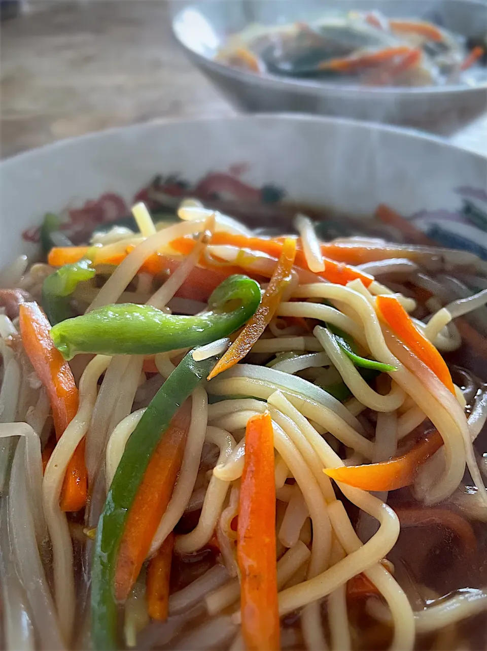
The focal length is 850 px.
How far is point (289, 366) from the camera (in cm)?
17.8
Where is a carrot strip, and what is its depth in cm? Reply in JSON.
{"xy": [56, 395], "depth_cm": 17.1}
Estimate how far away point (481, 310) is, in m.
0.201
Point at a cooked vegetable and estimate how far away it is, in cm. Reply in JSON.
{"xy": [157, 324], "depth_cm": 17.0}
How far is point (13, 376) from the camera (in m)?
0.179
